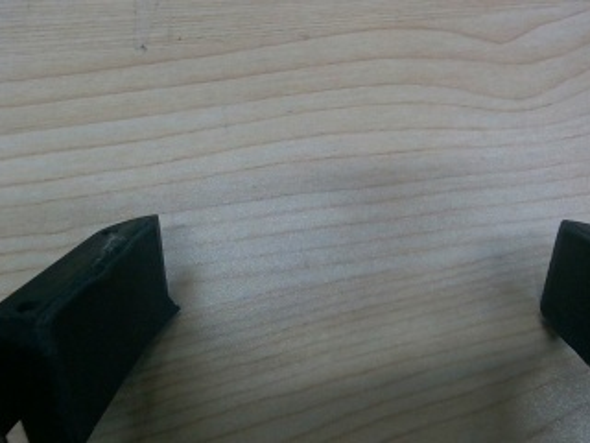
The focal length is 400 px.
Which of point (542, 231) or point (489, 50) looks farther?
point (489, 50)

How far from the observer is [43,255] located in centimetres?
10.8

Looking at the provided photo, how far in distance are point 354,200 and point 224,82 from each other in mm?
59

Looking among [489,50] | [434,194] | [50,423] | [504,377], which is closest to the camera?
[50,423]

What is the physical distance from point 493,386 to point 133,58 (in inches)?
5.62

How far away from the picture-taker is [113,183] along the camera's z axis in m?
0.116

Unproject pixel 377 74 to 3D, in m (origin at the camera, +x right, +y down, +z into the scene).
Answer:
(0.027, -0.048, 0.129)

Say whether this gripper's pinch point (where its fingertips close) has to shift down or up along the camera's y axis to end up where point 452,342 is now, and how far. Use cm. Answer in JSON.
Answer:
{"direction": "down", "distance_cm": 2.1}

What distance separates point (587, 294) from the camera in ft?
0.232

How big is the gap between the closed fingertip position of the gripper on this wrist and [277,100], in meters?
0.052

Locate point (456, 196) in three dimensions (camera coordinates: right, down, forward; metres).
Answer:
(0.045, -0.007, 0.109)

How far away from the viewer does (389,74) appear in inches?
5.06

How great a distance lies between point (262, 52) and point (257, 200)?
0.056 meters

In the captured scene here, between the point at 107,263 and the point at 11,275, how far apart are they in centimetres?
5.3

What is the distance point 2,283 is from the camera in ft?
0.345

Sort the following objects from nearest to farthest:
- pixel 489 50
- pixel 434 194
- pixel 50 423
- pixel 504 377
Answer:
pixel 50 423
pixel 504 377
pixel 434 194
pixel 489 50

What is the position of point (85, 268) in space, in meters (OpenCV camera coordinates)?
(-0.035, 0.008, 0.068)

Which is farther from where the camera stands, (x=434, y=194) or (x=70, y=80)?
(x=70, y=80)

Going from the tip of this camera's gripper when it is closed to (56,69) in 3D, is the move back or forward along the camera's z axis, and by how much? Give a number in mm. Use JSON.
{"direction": "forward", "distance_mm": 22}

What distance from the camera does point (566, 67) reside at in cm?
12.7

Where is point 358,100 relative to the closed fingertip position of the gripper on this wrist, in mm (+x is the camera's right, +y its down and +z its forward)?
(4, -45, 12)

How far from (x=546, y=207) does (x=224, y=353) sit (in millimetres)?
93

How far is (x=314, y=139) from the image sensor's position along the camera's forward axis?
4.69 inches

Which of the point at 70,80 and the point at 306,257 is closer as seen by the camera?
the point at 306,257

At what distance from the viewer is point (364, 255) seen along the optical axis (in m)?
0.103

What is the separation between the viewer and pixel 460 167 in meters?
0.113

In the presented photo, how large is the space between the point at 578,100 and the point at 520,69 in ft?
0.066
